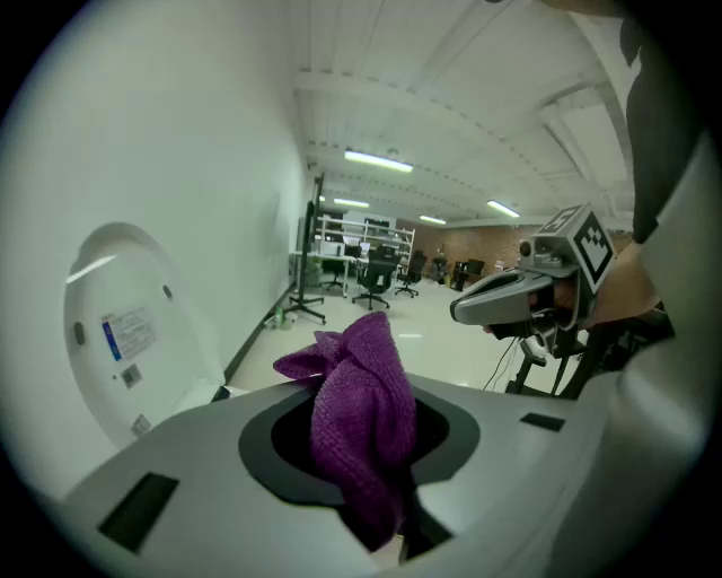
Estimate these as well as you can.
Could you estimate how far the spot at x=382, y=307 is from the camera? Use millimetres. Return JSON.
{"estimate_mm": 3045}

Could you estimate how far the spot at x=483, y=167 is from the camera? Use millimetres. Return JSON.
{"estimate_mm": 2627}

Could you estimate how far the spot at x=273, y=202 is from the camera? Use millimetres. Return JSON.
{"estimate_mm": 1693}

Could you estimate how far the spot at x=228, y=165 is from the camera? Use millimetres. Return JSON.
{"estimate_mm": 713}

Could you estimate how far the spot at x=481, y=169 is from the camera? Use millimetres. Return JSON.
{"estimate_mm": 2735}

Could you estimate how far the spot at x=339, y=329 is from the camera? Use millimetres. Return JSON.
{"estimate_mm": 2063}

